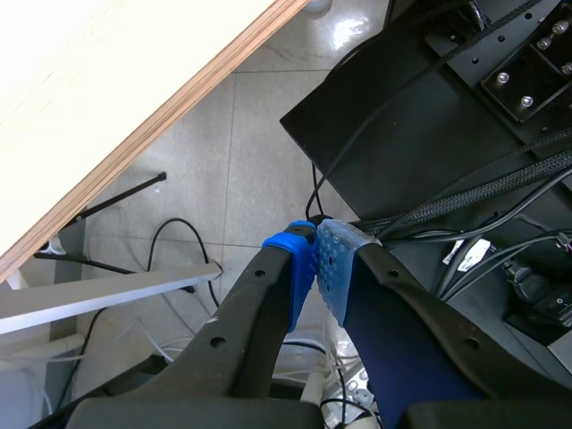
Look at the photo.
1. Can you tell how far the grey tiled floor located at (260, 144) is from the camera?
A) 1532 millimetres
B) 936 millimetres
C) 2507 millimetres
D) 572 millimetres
B) 936 millimetres
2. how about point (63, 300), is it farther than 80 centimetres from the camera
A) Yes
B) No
B) No
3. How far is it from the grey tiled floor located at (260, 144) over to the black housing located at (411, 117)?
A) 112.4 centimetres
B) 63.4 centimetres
B) 63.4 centimetres
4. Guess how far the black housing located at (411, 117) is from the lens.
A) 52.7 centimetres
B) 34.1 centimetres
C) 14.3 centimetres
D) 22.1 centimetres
B) 34.1 centimetres
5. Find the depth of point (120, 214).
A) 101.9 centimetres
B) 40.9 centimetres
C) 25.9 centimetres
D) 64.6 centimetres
A) 101.9 centimetres
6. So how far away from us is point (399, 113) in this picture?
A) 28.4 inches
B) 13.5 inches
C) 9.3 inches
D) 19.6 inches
B) 13.5 inches
